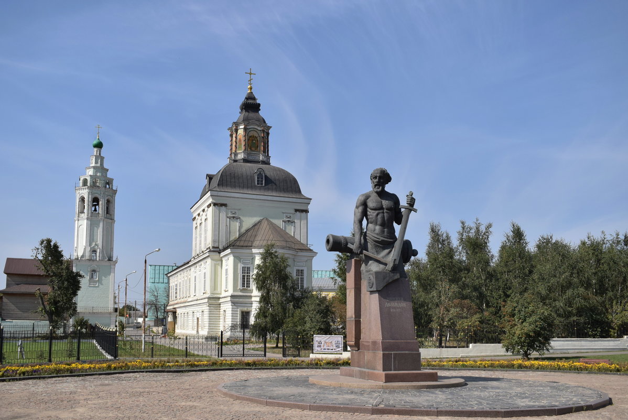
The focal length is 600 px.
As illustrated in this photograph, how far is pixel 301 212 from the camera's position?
210 feet

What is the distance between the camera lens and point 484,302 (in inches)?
1811

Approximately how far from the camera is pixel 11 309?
76.4 m

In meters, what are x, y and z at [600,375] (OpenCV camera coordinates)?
(8.29, 4.79, 17.44)

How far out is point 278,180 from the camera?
64.4 m

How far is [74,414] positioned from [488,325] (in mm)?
30535

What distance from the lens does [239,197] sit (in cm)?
6175

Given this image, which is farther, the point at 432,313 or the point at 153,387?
the point at 432,313

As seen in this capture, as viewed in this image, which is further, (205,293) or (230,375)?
(205,293)

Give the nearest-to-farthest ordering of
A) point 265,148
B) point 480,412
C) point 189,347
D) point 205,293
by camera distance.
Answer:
point 480,412, point 189,347, point 205,293, point 265,148

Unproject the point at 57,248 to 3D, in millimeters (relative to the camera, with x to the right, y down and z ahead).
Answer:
(-21990, 3331, 51750)

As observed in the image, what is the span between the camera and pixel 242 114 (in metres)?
71.6

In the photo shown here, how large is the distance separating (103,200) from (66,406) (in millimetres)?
70826

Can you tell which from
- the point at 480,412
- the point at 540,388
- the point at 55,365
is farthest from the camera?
the point at 55,365

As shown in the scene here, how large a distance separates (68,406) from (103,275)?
69.1 meters

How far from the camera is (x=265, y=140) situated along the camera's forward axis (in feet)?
228

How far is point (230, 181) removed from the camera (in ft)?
205

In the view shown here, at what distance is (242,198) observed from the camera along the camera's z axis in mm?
61938

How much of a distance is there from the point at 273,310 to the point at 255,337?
3.99 metres

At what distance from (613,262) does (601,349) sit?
11028 millimetres

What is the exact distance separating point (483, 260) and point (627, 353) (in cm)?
1636

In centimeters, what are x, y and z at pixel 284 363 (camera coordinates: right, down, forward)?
(-99, 522, 2048)

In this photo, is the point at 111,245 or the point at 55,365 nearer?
the point at 55,365
